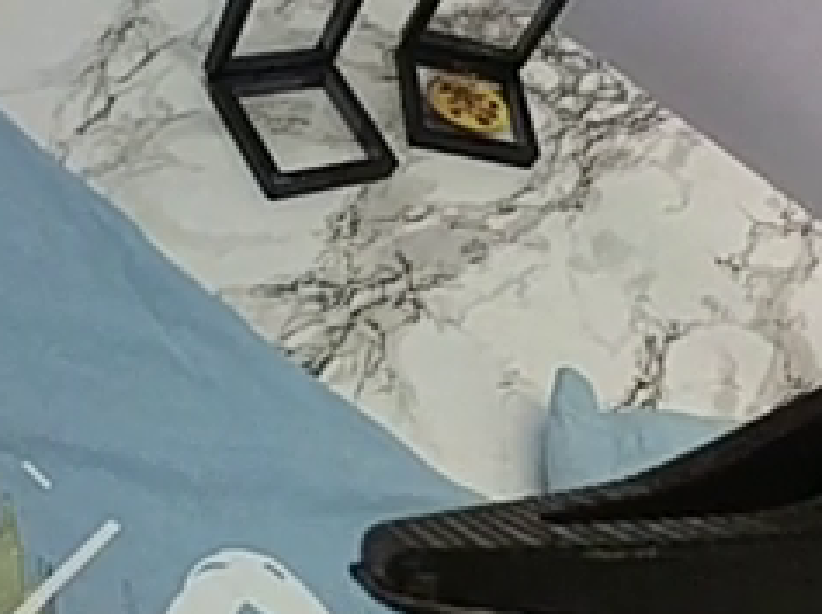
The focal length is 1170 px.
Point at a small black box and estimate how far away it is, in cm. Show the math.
Pixel: (487, 8)
Edge pixels: (403, 36), (525, 64)
Size in pixels = sqrt((525 - 403)**2 + (64 - 36)**2) = 125 px
Actual size ~ 7.0 cm
Depth = focal length * actual size / size in pixels = 1170 * 7.0 / 125 = 65.5 cm
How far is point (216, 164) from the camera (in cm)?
52.0
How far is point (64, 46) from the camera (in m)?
0.53
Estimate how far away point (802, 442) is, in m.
0.13
